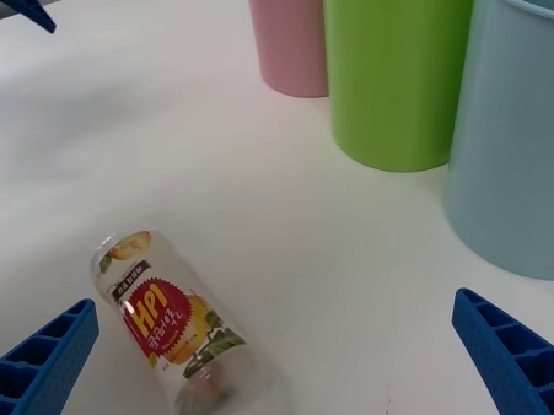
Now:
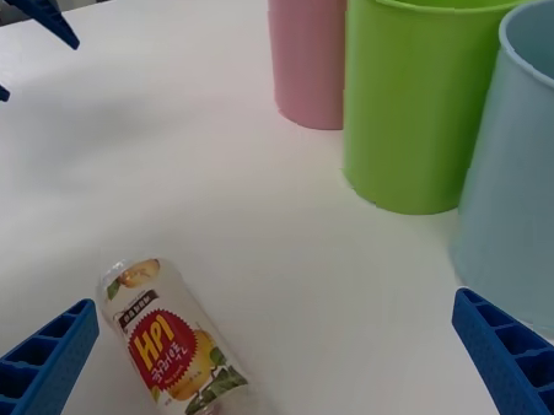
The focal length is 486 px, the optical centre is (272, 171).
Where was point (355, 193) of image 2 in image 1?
[346, 155]
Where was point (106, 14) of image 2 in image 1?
[85, 4]
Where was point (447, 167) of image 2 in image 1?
[436, 118]
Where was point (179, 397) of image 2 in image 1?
[177, 360]
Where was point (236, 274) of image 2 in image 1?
[231, 243]
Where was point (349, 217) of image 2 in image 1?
[341, 179]
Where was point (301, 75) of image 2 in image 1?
[283, 42]
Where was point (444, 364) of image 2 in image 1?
[445, 312]
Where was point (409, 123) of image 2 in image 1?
[393, 75]
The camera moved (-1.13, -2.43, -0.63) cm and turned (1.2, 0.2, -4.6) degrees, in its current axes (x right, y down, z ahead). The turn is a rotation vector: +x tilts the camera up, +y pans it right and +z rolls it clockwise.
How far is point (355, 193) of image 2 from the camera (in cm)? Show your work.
Same point in image 1: (346, 155)
Lens distortion: small
Without the rotation = (346, 155) rotated by (-1.2, -0.2, 4.6) degrees = (345, 171)
Disparity in y = 171 - 193 = -22 px
Pixels from centre = 171 - 171 = 0 px
Depth = (focal length * move down - pixels from centre * move ahead) / disparity = (486 * (-2.43) - 0 * (-0.63)) / (-22) = (-1180.98 - 0) / (-22) = -1180.98 / (-22) = 53.7 cm
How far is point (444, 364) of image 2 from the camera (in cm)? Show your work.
Same point in image 1: (445, 312)
Lens distortion: small
Without the rotation = (445, 312) rotated by (-1.2, -0.2, 4.6) degrees = (432, 336)
Disparity in y = 336 - 364 = -28 px
Pixels from centre = 336 - 171 = 165 px
Depth = (focal length * move down - pixels from centre * move ahead) / disparity = (486 * (-2.43) - 165 * (-0.63)) / (-28) = (-1180.98 - (-103.95)) / (-28) = -1077.03 / (-28) = 38.5 cm
